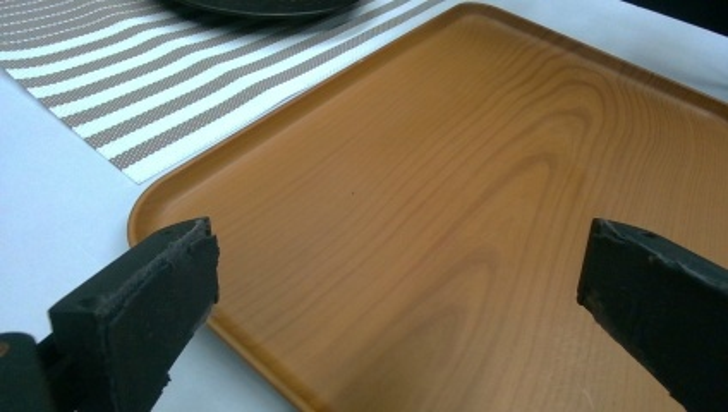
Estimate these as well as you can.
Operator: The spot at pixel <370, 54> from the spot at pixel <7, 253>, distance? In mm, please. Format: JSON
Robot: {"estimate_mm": 236}
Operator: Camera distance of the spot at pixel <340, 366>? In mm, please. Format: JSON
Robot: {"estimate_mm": 145}
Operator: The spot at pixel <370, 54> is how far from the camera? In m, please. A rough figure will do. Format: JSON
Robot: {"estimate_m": 0.28}
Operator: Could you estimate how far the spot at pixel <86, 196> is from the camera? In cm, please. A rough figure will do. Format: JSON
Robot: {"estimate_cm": 18}
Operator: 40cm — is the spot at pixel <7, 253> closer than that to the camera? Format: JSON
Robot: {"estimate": true}
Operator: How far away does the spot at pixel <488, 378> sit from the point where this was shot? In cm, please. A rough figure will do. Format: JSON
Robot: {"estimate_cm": 15}
